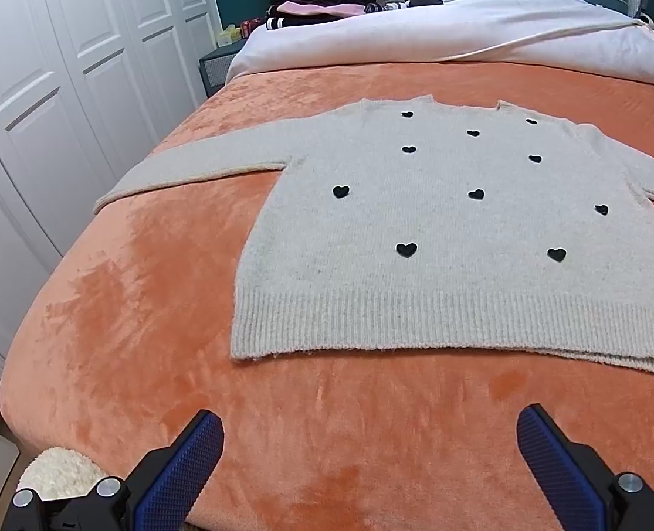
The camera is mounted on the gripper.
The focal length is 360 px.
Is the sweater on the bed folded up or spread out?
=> The sweater is spread out flat on the bed.
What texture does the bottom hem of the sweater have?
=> Vertical ribbed knit
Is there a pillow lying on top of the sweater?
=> No, there is no pillow on the sweater.
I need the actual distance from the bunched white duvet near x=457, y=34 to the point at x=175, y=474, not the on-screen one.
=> approx. 110.9 centimeters
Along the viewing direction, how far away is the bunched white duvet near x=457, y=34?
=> approx. 82.8 centimeters
